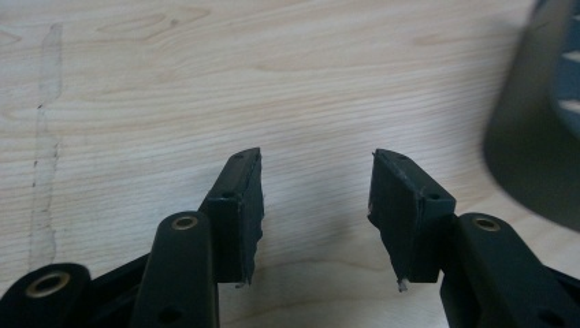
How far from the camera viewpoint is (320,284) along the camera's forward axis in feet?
0.35

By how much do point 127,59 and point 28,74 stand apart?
47mm

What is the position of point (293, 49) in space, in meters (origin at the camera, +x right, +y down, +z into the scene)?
(0.002, -0.062, 0.161)

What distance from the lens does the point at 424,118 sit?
14.4 cm

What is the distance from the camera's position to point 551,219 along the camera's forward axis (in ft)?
0.40

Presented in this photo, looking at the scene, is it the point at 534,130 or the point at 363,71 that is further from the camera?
the point at 363,71

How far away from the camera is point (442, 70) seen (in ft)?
0.52

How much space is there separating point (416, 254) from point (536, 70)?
0.351 ft

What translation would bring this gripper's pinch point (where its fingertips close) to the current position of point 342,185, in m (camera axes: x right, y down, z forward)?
(0.013, 0.001, 0.013)

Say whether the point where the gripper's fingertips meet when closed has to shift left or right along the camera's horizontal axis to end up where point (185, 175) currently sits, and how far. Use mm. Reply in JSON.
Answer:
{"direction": "left", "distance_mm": 54}

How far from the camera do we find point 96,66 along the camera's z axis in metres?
0.15

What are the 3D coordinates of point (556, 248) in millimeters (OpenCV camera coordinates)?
(106, 33, 118)

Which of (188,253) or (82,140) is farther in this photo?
(82,140)

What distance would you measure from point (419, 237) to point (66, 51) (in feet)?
0.61

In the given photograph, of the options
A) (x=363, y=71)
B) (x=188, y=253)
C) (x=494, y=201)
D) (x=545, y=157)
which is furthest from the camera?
(x=363, y=71)

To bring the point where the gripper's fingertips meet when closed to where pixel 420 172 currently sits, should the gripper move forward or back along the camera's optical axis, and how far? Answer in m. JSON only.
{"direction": "back", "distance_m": 0.031}

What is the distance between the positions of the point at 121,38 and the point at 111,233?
0.354 ft

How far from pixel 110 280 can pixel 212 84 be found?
10.8 cm

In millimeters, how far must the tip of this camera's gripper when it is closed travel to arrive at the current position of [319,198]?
12

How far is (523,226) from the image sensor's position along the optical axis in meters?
0.12

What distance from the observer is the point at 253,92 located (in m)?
0.15

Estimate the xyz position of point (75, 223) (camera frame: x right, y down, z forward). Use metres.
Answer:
(-0.083, 0.023, 0.114)

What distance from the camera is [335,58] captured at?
16.0 cm

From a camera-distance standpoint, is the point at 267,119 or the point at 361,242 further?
the point at 267,119

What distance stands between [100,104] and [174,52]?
0.04 m

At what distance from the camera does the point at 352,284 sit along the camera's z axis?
108 mm

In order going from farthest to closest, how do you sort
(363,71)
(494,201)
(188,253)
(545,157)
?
(363,71), (494,201), (545,157), (188,253)
